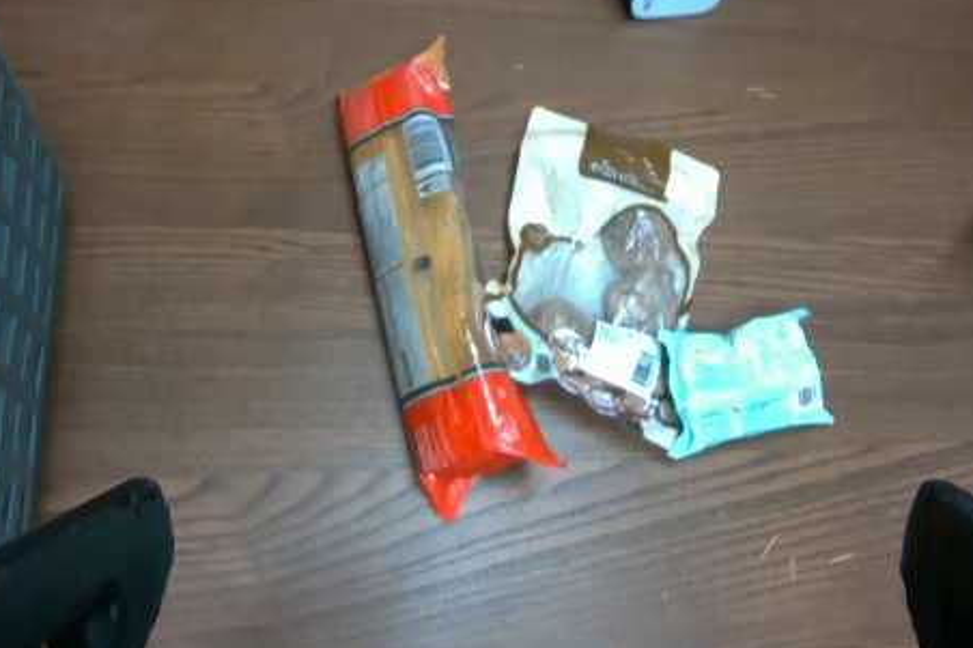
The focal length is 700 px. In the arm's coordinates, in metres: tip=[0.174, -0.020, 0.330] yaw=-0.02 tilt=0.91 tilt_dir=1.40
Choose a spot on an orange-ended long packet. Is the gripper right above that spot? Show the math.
Orange-ended long packet: pixel (468, 416)
Going straight down, the gripper lands at: (403, 577)
Error right in the image ≈ 0.026 m
Error up in the image ≈ 0.083 m
Image right, in the arm's axes = (cos(yaw), sin(yaw)) = (cos(-0.02), sin(-0.02)) = (1.000, -0.020)
Image up, in the arm's axes = (-sin(yaw), cos(yaw)) = (0.020, 1.000)
Move = error right × image right + error up × image up = 0.026 × (1.000, -0.020) + 0.083 × (0.020, 1.000) = (0.028, 0.082) m
Goal = tip + move = (0.174, -0.020) + (0.028, 0.082) = (0.202, 0.062) m
Distance to move = √(0.028² + 0.082²) = 0.087 m
Lined up (within 0.02 m)? 0.087 ≥ 0.02, so no
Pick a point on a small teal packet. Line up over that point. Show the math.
Small teal packet: pixel (745, 384)
Going straight down, the gripper lands at: (403, 577)
Error right in the image ≈ 0.210 m
Error up in the image ≈ 0.119 m
Image right, in the arm's axes = (cos(yaw), sin(yaw)) = (cos(-0.02), sin(-0.02)) = (1.000, -0.020)
Image up, in the arm's axes = (-sin(yaw), cos(yaw)) = (0.020, 1.000)
Move = error right × image right + error up × image up = 0.210 × (1.000, -0.020) + 0.119 × (0.020, 1.000) = (0.212, 0.115) m
Goal = tip + move = (0.174, -0.020) + (0.212, 0.115) = (0.386, 0.095) m
Distance to move = √(0.212² + 0.115²) = 0.241 m
Already lined up (within 0.02 m)? 0.241 ≥ 0.02, so no
